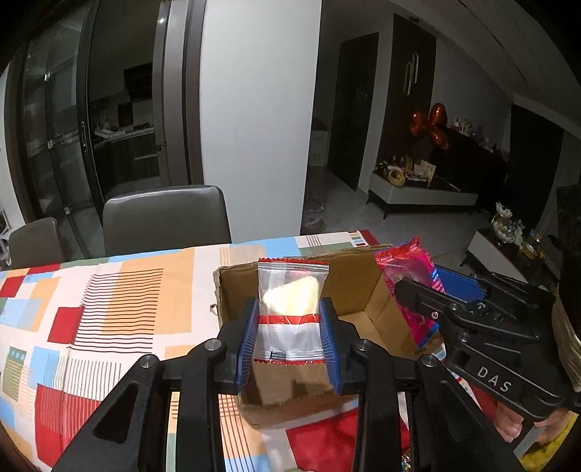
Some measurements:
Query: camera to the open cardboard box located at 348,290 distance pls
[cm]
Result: Its depth is about 31.2 centimeters.
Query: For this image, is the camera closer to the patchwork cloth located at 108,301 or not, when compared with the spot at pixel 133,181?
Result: yes
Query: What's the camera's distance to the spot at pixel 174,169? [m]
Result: It's about 1.221 meters away.
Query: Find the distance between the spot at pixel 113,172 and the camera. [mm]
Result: Its depth is about 2403 millimeters.
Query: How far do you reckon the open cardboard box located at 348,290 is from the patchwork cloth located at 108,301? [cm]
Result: It comes to 45.4 centimeters.
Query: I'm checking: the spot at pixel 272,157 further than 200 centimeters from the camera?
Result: no
